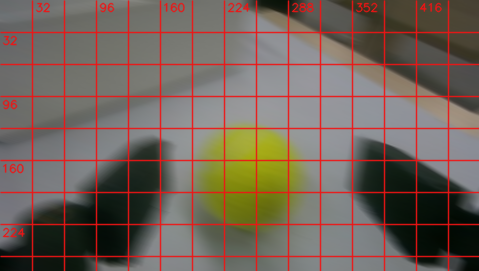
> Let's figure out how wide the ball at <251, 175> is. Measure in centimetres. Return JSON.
{"estimate_cm": 6.2}
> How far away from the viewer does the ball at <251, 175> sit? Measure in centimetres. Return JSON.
{"estimate_cm": 13.4}
